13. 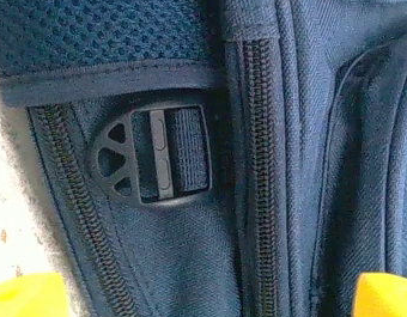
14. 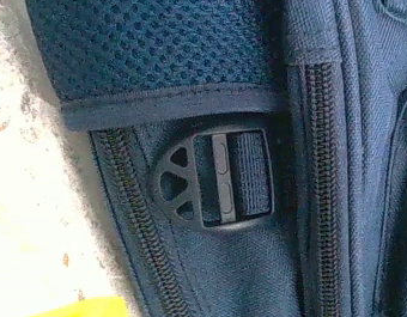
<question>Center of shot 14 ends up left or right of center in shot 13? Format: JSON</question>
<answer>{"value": "left"}</answer>
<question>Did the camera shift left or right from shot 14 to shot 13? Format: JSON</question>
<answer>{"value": "right"}</answer>
